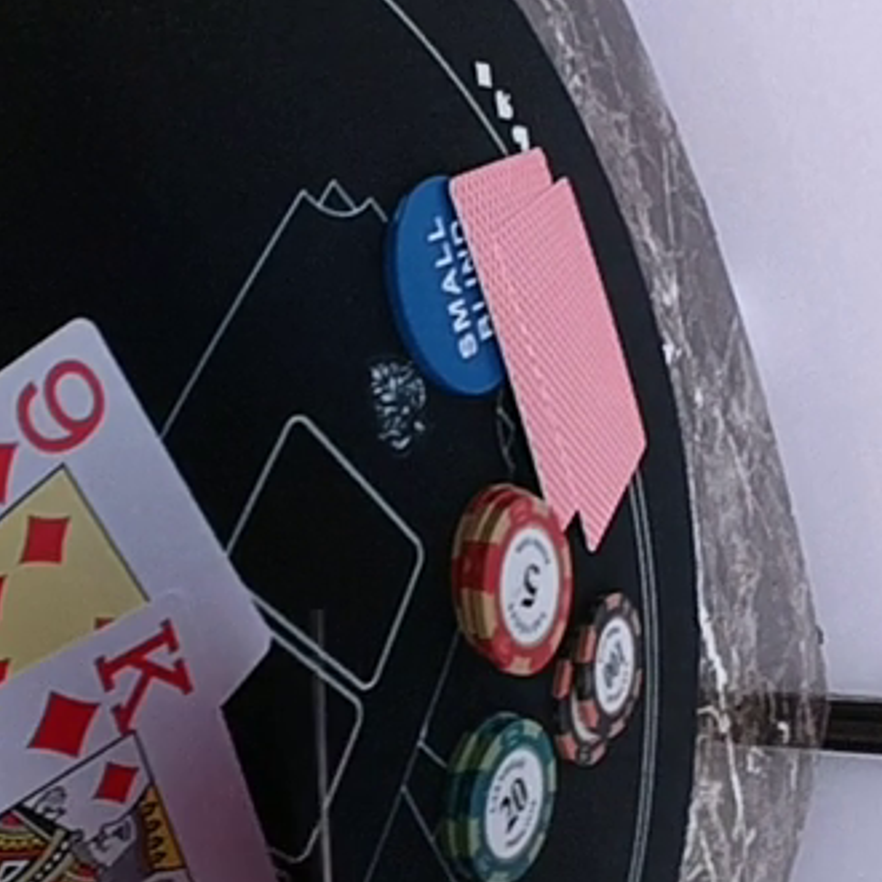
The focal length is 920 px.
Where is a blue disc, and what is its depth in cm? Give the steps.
Location: (442, 319)
Endpoints: (406, 197), (467, 394)
Apparent span = √((467 − 406)² + (394 − 197)²) = 206 px
Real span ≈ 4.4 cm
Distance from the camera = focal length × real span ÷ apparent span = 920 × 4.4 ÷ 206 = 19.7 cm
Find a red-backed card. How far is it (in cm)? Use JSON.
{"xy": [543, 287], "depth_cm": 22.0}
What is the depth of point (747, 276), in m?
0.40
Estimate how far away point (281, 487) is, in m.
0.16
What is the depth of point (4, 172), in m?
0.12
